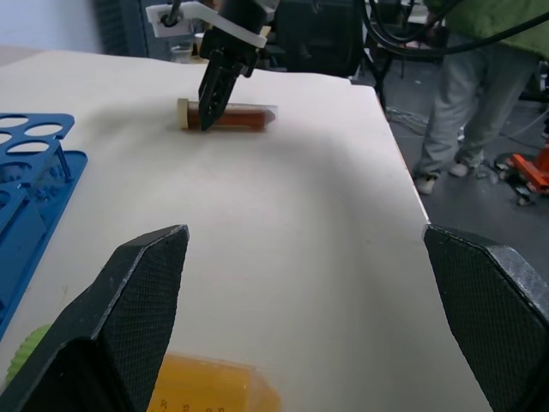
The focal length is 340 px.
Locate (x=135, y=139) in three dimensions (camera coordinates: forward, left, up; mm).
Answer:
(363, 148, 75)

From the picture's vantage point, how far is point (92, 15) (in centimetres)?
105.0

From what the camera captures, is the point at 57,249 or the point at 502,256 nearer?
the point at 502,256

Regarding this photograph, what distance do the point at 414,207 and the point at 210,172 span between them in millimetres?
187

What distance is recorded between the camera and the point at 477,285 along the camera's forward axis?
0.246 ft

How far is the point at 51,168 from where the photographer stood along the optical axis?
0.884ft

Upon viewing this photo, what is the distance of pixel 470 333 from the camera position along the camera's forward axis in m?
0.078

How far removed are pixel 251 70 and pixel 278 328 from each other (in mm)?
283

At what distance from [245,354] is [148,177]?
19.5 centimetres

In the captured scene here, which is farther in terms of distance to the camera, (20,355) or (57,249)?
(57,249)

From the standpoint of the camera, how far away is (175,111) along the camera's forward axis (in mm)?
431

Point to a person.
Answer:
(480, 95)

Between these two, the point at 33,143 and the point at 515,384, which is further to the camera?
the point at 33,143

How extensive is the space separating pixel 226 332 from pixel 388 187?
21.0 cm

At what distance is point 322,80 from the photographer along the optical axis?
1.961 ft

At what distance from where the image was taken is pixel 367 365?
6.79 inches

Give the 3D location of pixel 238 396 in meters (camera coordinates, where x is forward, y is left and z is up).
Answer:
(0.142, 0.015, -0.079)

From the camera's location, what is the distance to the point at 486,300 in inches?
2.83
